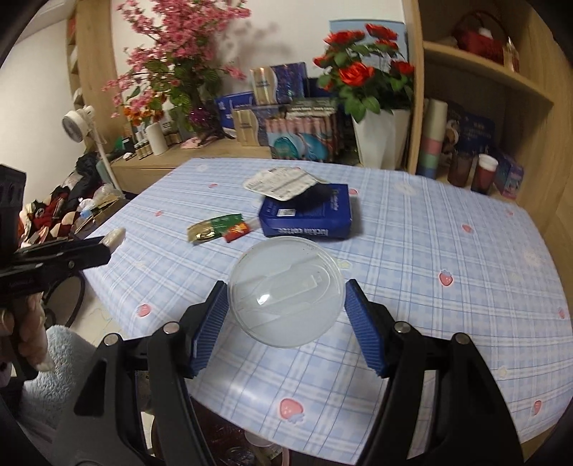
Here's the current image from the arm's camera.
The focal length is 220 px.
the spot at (310, 128) depth estimate (cm) ... 56
range to the spot at (357, 350) (cm) ... 21
the spot at (378, 196) camera depth (cm) ... 44
which farther the spot at (239, 234) or the spot at (241, 179) ... spot at (241, 179)
estimated depth of the spot at (382, 151) (cm) ... 53
camera range to the spot at (441, 137) (cm) ... 44
spatial distance the spot at (310, 128) to the spot at (378, 196) (cm) ... 27
